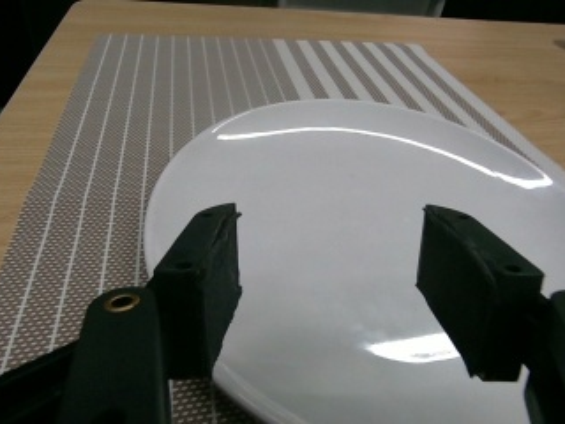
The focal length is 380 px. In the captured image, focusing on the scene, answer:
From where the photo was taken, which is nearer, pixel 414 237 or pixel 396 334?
pixel 396 334

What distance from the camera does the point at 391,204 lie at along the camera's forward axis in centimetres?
19.1

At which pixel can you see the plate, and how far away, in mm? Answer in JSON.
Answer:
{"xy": [361, 232], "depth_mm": 175}

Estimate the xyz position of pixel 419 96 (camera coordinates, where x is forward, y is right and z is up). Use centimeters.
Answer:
(29.9, 10.8, 9.1)

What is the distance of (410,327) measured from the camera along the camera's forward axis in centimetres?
14.1

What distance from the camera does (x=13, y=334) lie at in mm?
131

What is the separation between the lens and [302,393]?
4.72 inches

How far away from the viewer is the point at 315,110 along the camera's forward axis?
0.760ft

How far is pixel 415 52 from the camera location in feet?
1.223

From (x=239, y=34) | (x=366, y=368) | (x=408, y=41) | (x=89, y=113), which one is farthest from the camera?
(x=408, y=41)

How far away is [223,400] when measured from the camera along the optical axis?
12.1 centimetres

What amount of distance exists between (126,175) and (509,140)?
0.813ft

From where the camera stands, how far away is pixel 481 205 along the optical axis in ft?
0.642

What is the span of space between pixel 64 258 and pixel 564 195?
23.4 cm

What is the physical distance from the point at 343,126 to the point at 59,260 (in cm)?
16.4

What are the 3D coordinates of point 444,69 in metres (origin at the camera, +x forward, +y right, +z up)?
(0.347, 0.149, 0.131)

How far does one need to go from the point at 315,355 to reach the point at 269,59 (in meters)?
0.264

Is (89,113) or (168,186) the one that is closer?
(168,186)
